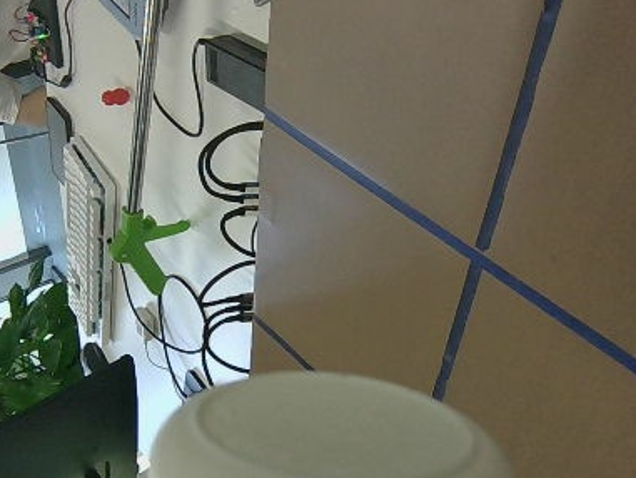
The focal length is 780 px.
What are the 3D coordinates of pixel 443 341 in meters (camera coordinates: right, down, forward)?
(0.094, 0.078, 0.594)

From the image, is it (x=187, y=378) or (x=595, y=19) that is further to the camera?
(x=187, y=378)

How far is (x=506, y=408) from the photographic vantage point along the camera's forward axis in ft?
1.857

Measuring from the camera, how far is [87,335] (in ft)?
4.806

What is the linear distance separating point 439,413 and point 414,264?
0.465 m

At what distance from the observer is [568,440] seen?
1.742 feet

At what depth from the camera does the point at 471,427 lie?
0.125 meters

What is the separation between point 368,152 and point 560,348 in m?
0.194

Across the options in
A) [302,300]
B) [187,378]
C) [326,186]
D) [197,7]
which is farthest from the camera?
[187,378]

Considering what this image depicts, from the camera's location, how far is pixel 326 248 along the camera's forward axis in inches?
26.44

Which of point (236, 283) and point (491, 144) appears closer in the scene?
point (491, 144)

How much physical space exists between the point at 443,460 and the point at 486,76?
39.8 cm

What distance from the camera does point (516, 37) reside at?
1.497 feet

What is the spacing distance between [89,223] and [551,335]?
0.891 metres

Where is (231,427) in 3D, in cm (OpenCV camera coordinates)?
(-1.3, 2.9, 11.7)

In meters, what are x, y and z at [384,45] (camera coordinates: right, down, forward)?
(0.044, -0.130, 0.536)

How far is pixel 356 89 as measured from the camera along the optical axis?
573 millimetres

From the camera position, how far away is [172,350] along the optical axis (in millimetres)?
1200

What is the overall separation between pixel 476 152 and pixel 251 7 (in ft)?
1.116

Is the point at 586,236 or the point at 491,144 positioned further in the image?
the point at 491,144

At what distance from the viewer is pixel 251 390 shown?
0.131m

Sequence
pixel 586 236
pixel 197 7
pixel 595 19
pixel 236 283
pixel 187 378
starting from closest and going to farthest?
pixel 595 19
pixel 586 236
pixel 197 7
pixel 236 283
pixel 187 378

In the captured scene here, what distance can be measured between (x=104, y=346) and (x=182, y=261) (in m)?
0.514
